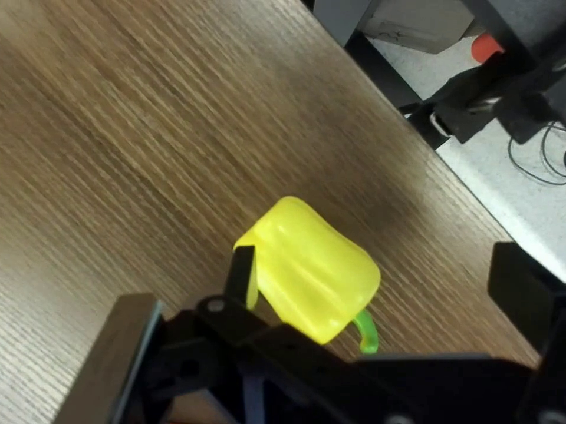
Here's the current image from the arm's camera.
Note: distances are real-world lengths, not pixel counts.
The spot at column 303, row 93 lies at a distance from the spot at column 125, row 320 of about 131 mm.
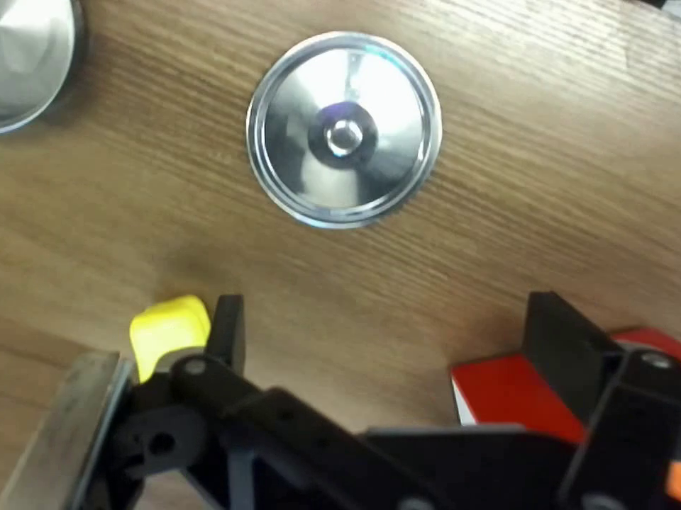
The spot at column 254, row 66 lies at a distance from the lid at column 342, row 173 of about 69 mm.
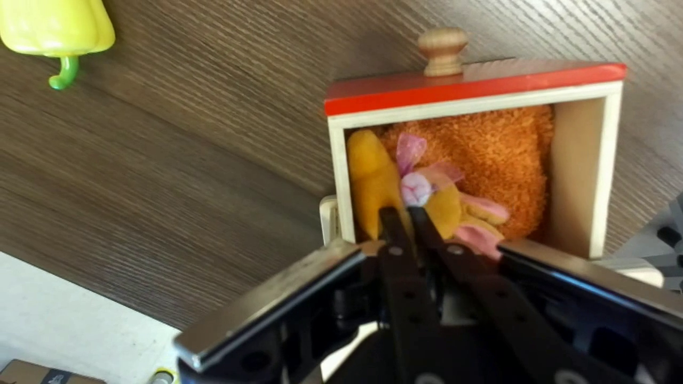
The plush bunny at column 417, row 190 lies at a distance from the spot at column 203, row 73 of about 150 mm.
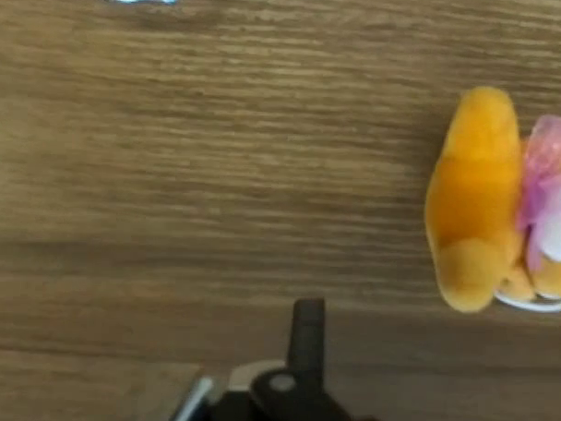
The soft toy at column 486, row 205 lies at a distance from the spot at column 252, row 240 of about 75 mm.
